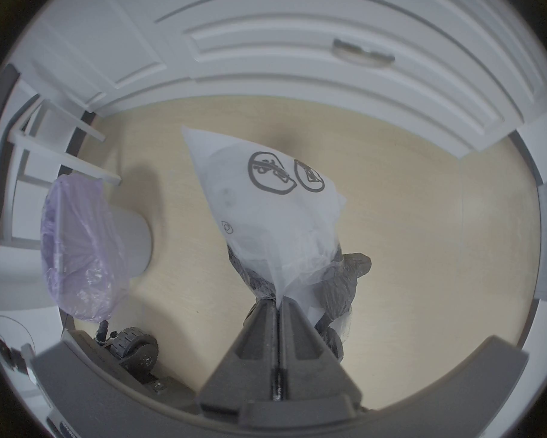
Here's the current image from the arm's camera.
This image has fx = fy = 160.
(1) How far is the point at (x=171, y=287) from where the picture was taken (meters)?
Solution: Estimated at 0.316 meters.
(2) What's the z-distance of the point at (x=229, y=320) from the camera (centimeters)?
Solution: I'd say 29.2 centimeters.
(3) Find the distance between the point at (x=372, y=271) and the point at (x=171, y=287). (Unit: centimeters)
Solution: About 45.4 centimeters apart.
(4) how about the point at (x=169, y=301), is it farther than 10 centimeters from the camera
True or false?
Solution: true
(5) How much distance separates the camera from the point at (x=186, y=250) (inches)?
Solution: It's roughly 12.7 inches from the lens.
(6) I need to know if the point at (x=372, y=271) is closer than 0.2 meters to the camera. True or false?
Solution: false
